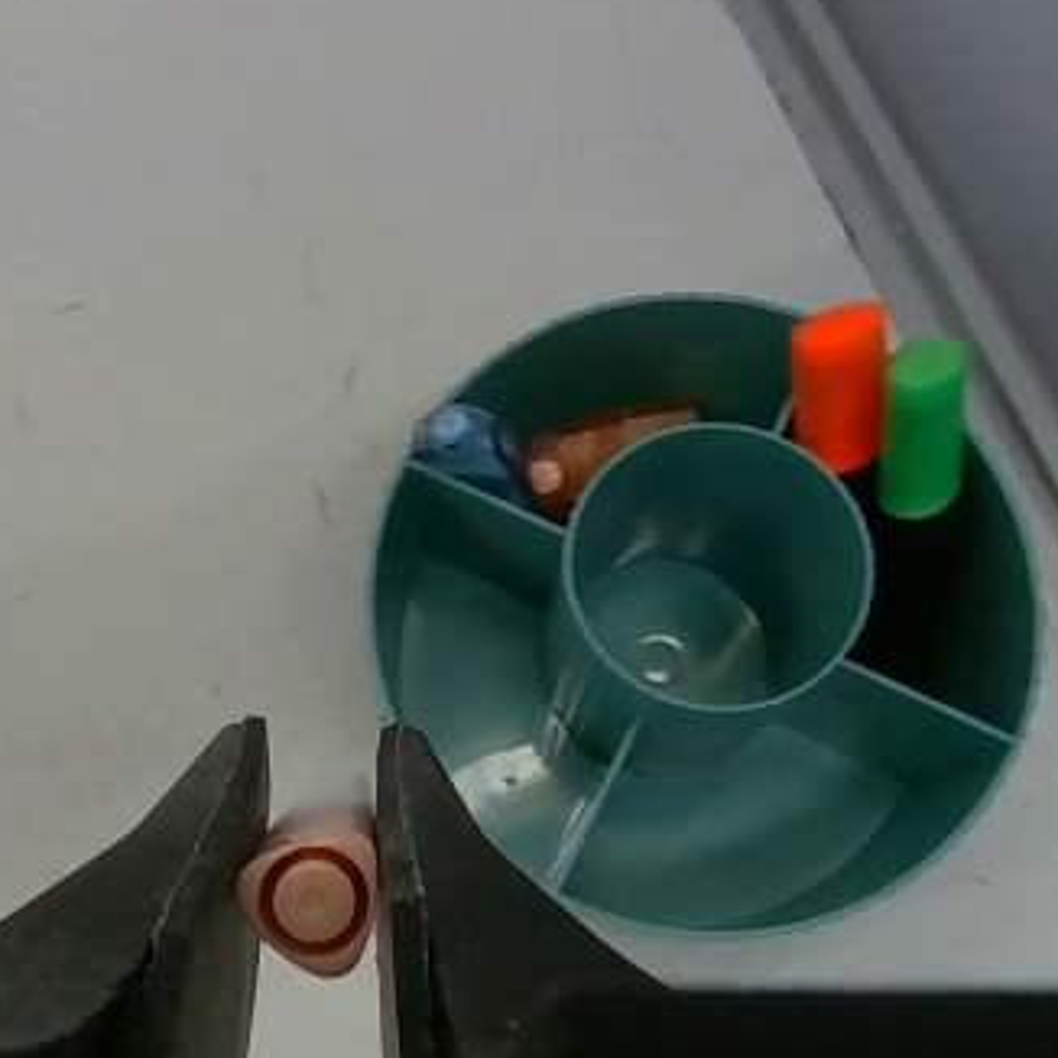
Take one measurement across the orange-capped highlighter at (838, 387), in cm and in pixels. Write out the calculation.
Real span ≈ 2.0 cm
Edges: (793, 387), (884, 387)
Span in the image = 884 − 793 = 91 px
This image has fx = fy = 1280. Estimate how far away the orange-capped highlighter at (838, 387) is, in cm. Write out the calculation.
Distance = focal length × real span ÷ span in the image = 1280 × 2.0 ÷ 91 = 28.1 cm
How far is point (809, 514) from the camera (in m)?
0.276
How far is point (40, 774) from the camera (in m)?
0.381
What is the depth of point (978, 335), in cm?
41.3
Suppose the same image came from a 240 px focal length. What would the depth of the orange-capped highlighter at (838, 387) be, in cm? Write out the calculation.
Distance = focal length × real span ÷ span in the image = 240 × 2.0 ÷ 91 = 5.3 cm
